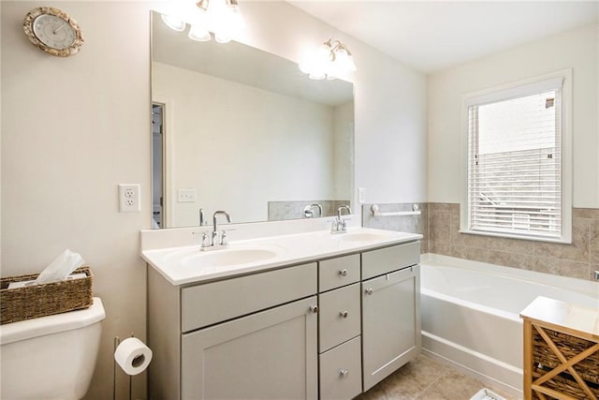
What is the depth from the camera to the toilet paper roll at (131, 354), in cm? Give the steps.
Opposite edges: (119, 343), (145, 369)
Actual size parallel to the image plane: about 13.3 cm
Size in the image = sqrt((145 - 119)^2 + (369 - 343)^2) = 37 px
Focal length: about 290 px
Depth = focal length * actual size / size in the image = 290 * 13.3 / 37 = 104.2 cm
